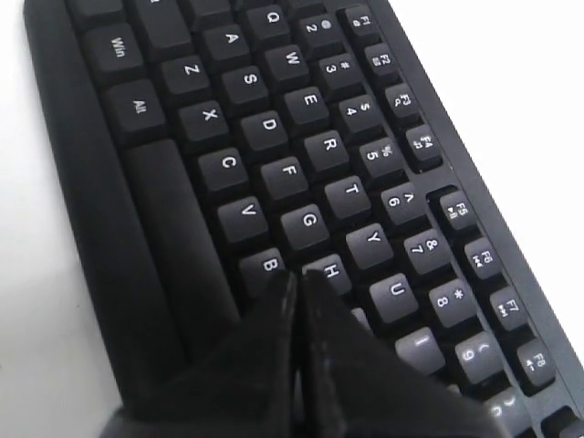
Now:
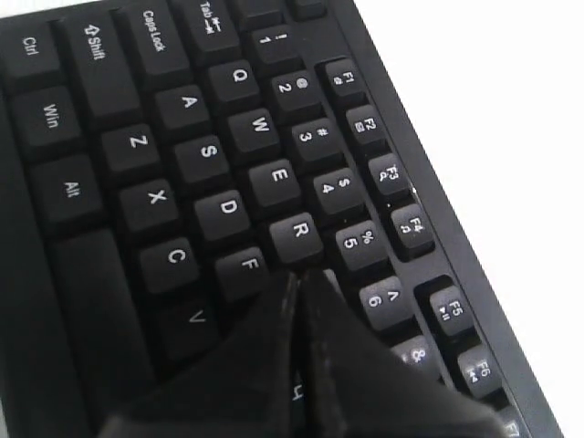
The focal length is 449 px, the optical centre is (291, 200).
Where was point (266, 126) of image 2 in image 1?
[297, 59]
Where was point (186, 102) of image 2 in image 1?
[229, 38]
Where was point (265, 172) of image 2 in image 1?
[298, 96]
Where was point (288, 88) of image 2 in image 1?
[314, 28]
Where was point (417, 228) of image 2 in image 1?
[428, 145]
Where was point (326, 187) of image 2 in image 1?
[350, 111]
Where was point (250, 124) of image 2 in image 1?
[284, 57]
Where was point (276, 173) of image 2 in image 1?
[307, 98]
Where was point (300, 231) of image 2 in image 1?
[330, 145]
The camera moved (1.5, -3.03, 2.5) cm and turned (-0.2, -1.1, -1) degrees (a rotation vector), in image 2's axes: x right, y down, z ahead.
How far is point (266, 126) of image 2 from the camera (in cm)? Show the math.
Match in image 1: (297, 59)
Lens distortion: small
Without the rotation = (297, 59) rotated by (0.2, 1.1, 1) degrees = (308, 57)
Disparity in y = 57 - 126 = -69 px
Pixels from centre = 57 - 200 = -143 px
Depth = (focal length * move down - pixels from centre * move ahead) / disparity = (449 * (-3.03) - (-143) * 2.5) / (-69) = (-1360.47 - (-357.5)) / (-69) = -1002.97 / (-69) = 14.5 cm
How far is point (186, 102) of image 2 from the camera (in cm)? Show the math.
Match in image 1: (229, 38)
Lens distortion: small
Without the rotation = (229, 38) rotated by (0.2, 1.1, 1) degrees = (241, 36)
Disparity in y = 36 - 102 = -66 px
Pixels from centre = 36 - 200 = -164 px
Depth = (focal length * move down - pixels from centre * move ahead) / disparity = (449 * (-3.03) - (-164) * 2.5) / (-66) = (-1360.47 - (-410)) / (-66) = -950.47 / (-66) = 14.4 cm
